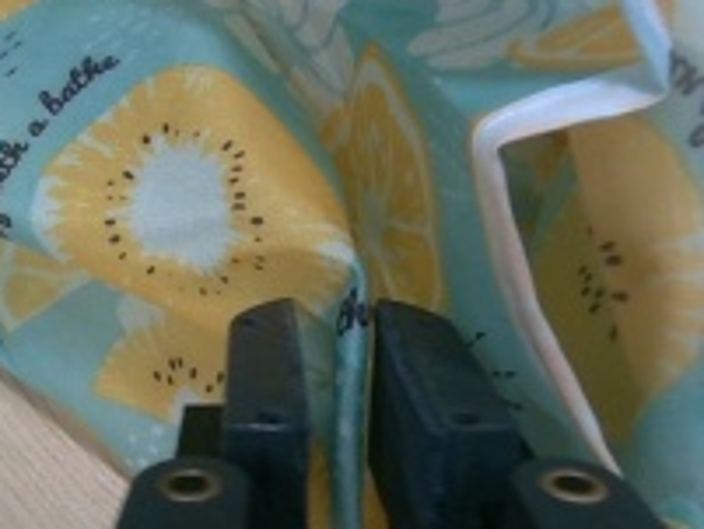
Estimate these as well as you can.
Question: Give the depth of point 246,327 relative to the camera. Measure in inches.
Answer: 3.7

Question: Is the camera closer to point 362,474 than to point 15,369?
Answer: Yes.

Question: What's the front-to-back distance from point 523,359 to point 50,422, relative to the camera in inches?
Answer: 1.8

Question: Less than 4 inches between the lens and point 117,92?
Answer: No.

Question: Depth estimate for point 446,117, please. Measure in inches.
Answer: 4.7

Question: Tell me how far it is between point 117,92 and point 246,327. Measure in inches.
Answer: 2.7

